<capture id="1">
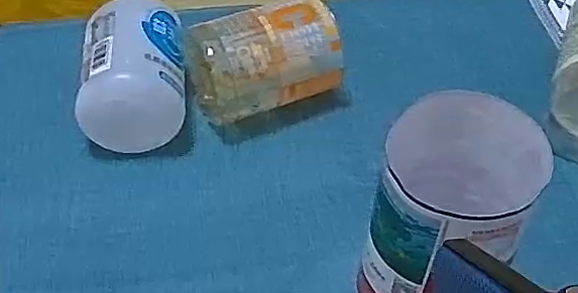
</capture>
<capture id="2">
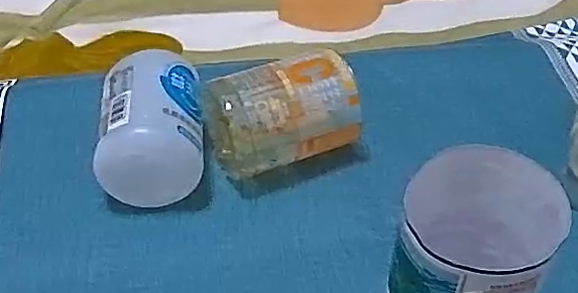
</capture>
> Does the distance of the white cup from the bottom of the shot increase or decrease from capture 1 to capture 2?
decrease
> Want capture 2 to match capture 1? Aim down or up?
down
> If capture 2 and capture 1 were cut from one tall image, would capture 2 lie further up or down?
up
